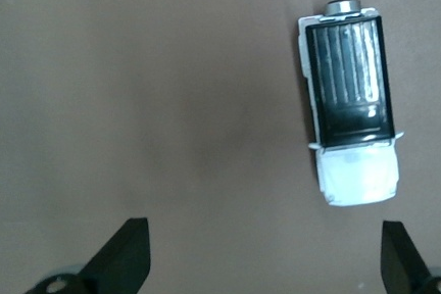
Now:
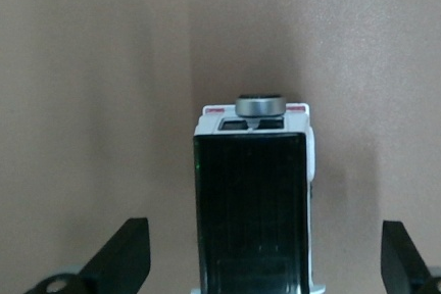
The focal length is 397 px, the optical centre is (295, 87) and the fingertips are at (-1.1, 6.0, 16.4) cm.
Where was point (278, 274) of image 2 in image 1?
[370, 115]
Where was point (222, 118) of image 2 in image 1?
[317, 19]
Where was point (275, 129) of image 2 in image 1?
[358, 17]
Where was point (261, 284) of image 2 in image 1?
[359, 124]
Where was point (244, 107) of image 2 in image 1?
[332, 9]
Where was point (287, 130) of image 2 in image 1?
[367, 16]
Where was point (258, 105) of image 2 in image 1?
[342, 6]
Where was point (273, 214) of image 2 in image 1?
[362, 73]
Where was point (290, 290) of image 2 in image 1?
[381, 124]
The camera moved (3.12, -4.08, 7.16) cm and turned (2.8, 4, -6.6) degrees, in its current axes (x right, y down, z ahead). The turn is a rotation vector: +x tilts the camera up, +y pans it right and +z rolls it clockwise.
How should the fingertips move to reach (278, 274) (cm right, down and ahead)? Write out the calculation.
In image 1: (370, 115)
Lens distortion: small
Without the rotation = (370, 115) rotated by (-2.8, -4, 6.6) degrees = (337, 141)
Disparity in y = 141 - 274 = -133 px
Pixels from centre = 141 - 87 = 54 px
Depth = (focal length * move down - pixels from centre * move ahead) / disparity = (397 * (-4.08) - 54 * 7.16) / (-133) = (-1619.76 - 386.64) / (-133) = -2006.4 / (-133) = 15.1 cm
Right of the camera = (x - centre x) * depth / focal length = (278 - 295) * 15.1 / 397 = -0.6 cm
Down from the camera = (y - centre y) * depth / focal length = (274 - 87) * 15.1 / 397 = 7.1 cm
From the fingertips = (right, down, depth) - fingertips = (-0.6, 7.1, 15.1) - (-1.1, 6.0, 16.4) = (0.5, 1.1, -1.3) cm
Between the fingers? maybe
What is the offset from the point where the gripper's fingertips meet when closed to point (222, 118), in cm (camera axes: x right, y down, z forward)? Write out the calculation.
In image 1: (317, 19)
Lens distortion: small
Without the rotation = (317, 19) rotated by (-2.8, -4, 6.6) degrees = (296, 40)
Disparity in y = 40 - 118 = -78 px
Pixels from centre = 40 - 87 = -47 px
Depth = (focal length * move down - pixels from centre * move ahead) / disparity = (397 * (-4.08) - (-47) * 7.16) / (-78) = (-1619.76 - (-336.52)) / (-78) = -1283.24 / (-78) = 16.5 cm
Right of the camera = (x - centre x) * depth / focal length = (222 - 295) * 16.5 / 397 = -3.0 cm
Down from the camera = (y - centre y) * depth / focal length = (118 - 87) * 16.5 / 397 = 1.3 cm
From the fingertips = (right, down, depth) - fingertips = (-3.0, 1.3, 16.5) - (-1.1, 6.0, 16.4) = (-1.9, -4.7, 0.1) cm
Between the fingers? no
